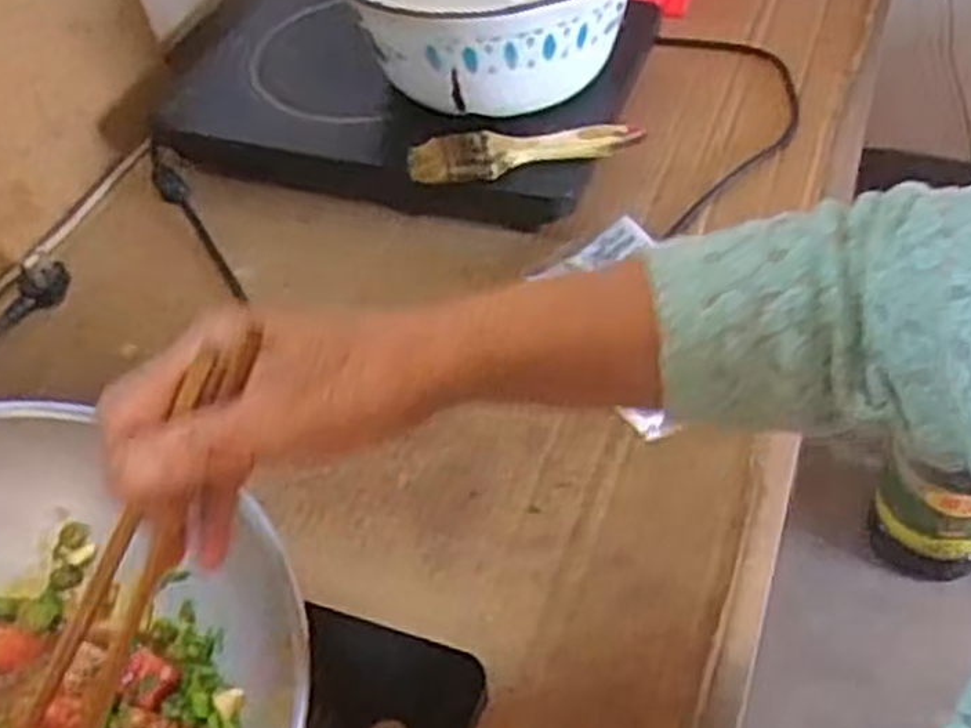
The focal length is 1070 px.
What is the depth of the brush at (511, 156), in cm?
75.8
